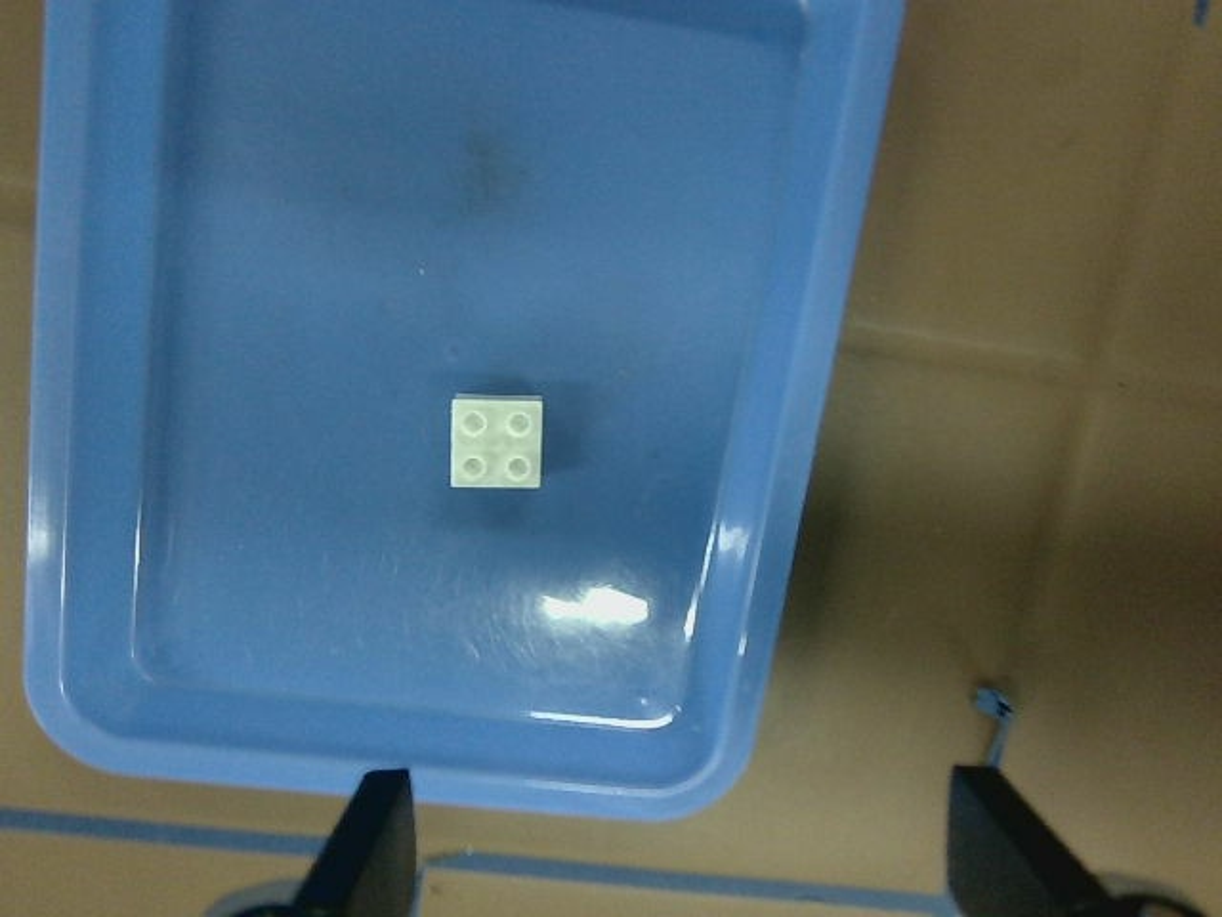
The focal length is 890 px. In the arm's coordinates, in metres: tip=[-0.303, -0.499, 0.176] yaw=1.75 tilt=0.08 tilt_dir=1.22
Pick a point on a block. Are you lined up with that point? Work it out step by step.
Block: at (493, 428)
Spot straight below the gripper: (618, 534)
Gap right in the image ≈ -0.046 m
Gap up in the image ≈ 0.046 m
Image right, in the arm's axes = (cos(yaw), sin(yaw)) = (cos(1.75), sin(1.75)) = (-0.178, 0.984)
Image up, in the arm's axes = (-sin(yaw), cos(yaw)) = (-0.984, -0.178)
Move = gap right × image right + gap up × image up = -0.046 × (-0.178, 0.984) + 0.046 × (-0.984, -0.178) = (-0.037, -0.053) m
New position = tip + move = (-0.303, -0.499) + (-0.037, -0.053) = (-0.340, -0.552) m
Length of the move = √((-0.037)² + (-0.053)²) = 0.065 m
Lined up (within 0.02 m)? 0.065 ≥ 0.02, so no
